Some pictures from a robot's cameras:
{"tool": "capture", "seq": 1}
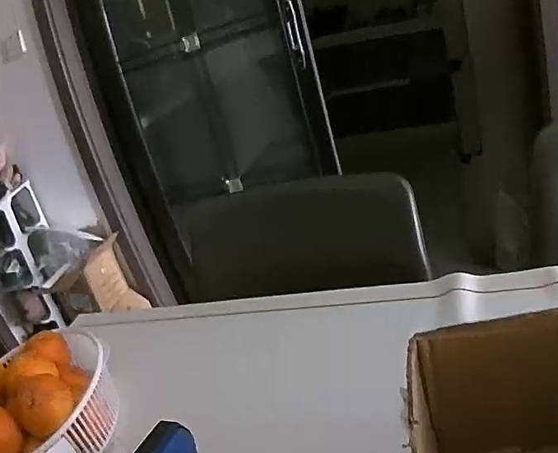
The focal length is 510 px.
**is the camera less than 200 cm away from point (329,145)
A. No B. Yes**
B

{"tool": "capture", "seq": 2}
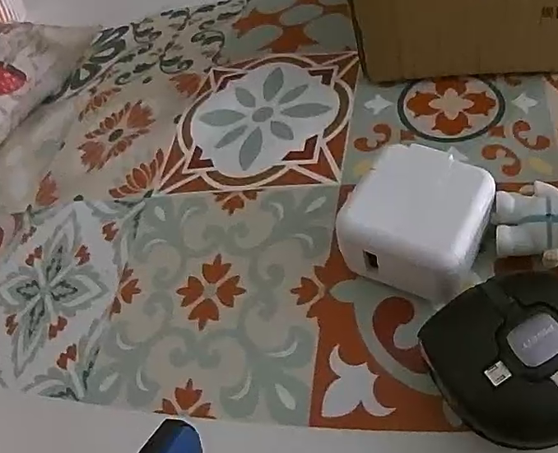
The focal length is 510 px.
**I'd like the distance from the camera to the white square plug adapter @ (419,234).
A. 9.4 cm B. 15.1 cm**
B

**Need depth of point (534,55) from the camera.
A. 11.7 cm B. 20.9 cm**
B

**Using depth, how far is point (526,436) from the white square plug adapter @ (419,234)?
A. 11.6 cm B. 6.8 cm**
B

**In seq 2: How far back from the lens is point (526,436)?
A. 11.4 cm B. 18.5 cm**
A

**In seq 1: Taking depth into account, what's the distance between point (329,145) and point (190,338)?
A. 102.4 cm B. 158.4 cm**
A

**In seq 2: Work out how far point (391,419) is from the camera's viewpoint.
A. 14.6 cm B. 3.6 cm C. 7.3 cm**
A

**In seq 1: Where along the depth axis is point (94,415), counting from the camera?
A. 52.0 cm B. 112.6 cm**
A

